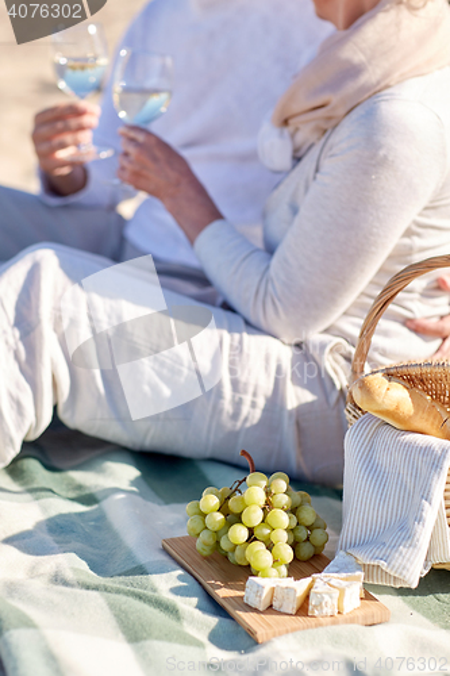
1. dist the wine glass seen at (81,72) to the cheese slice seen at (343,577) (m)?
0.93 m
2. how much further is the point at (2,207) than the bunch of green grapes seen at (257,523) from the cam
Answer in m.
0.64 m
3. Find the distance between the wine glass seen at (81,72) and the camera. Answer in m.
1.72 m
